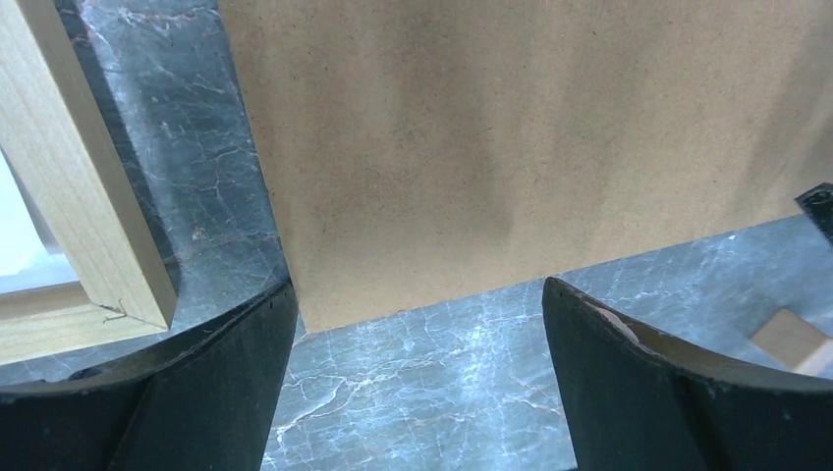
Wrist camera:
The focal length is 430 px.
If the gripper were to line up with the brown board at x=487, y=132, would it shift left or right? Right.
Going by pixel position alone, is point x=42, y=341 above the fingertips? No.
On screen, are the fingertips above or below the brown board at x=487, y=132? Below.
